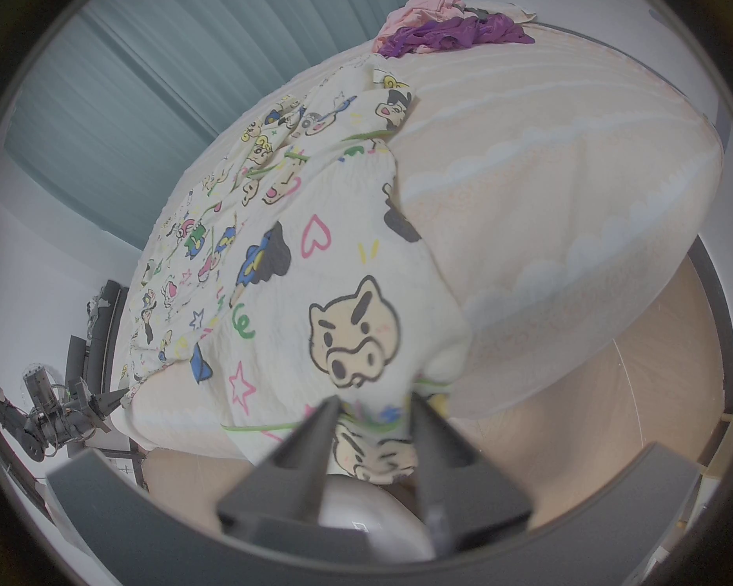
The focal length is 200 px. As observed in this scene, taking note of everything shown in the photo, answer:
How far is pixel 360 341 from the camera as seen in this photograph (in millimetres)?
78

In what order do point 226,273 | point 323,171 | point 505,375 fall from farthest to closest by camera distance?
point 226,273 > point 323,171 > point 505,375

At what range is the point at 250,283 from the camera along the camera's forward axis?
4.53 inches

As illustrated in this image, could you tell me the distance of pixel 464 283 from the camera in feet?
0.254

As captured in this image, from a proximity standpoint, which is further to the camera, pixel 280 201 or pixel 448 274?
pixel 280 201

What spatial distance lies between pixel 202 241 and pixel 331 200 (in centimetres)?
19.8

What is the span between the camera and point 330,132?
0.377 feet

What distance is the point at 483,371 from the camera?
67 mm

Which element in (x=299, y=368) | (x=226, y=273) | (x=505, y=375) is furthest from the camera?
(x=226, y=273)

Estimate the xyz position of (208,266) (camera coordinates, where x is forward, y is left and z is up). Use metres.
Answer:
(0.163, 0.152, 0.025)

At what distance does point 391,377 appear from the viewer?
0.072 m

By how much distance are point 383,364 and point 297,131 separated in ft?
0.855

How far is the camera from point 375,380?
0.074 metres

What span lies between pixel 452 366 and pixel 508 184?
0.095m

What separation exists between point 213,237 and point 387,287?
0.208 metres

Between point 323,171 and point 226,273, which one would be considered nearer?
point 323,171

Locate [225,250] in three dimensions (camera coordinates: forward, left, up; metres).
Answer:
(0.157, 0.126, 0.038)

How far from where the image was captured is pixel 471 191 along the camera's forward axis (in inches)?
3.60

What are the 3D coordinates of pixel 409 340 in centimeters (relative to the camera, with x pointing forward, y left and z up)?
(7.1, -1.5, -1.7)

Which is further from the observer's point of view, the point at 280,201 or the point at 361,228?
the point at 280,201

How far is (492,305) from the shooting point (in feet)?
0.233

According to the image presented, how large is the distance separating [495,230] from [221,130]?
180.8cm

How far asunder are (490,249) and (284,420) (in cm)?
12.5
